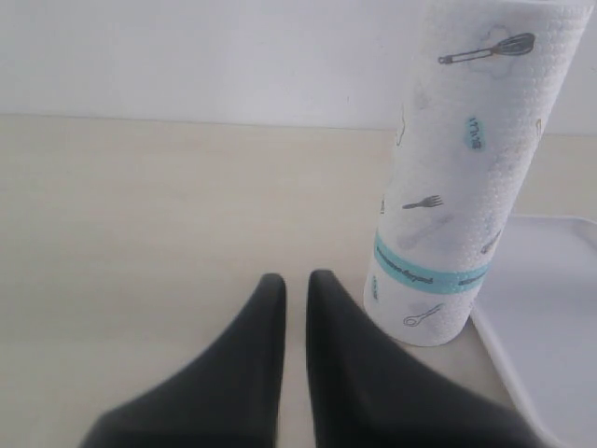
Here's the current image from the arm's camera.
Taken left-right from the claw, the towel roll is located nine centimetres right.
For the fingertips to be even with the towel roll, the arm must advance fifteen centimetres.
